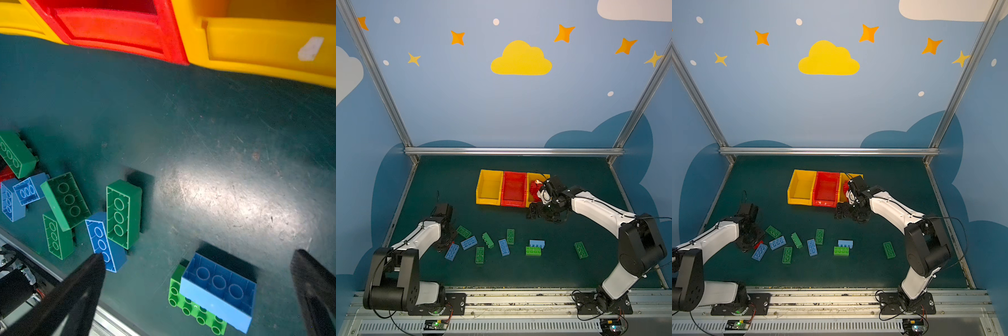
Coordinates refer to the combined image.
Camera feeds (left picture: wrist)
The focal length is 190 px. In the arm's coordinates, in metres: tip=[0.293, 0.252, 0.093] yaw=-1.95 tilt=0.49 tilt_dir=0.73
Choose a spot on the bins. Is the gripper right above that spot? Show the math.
Bins: at (241, 50)
Going straight down, the gripper lands at: (227, 196)
Gap right in the image ≈ 0.012 m
Gap up in the image ≈ 0.099 m
Image right, in the arm's axes = (cos(yaw), sin(yaw)) = (cos(-1.95), sin(-1.95)) = (-0.370, -0.929)
Image up, in the arm's axes = (-sin(yaw), cos(yaw)) = (0.929, -0.370)
Move = gap right · image right + gap up · image up = 0.012 · (-0.370, -0.929) + 0.099 · (0.929, -0.370) = (0.088, -0.048) m
New position = tip + move = (0.293, 0.252) + (0.088, -0.048) = (0.381, 0.204) m
Distance to move = √(0.088² + (-0.048)²) = 0.100 m
Lined up (within 0.02 m)? 0.100 ≥ 0.02, so no
